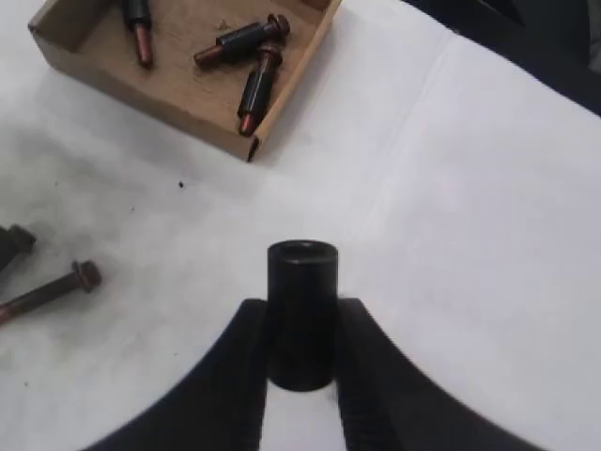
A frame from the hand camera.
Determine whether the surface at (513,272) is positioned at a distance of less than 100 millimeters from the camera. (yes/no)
No
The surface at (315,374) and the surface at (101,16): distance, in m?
Roughly 0.319 meters
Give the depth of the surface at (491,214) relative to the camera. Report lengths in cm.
Roughly 34.9 centimeters
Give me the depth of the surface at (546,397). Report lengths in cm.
Roughly 31.1 centimeters
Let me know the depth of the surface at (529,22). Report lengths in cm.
Roughly 84.9 centimeters
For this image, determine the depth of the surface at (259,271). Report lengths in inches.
Roughly 11.8 inches
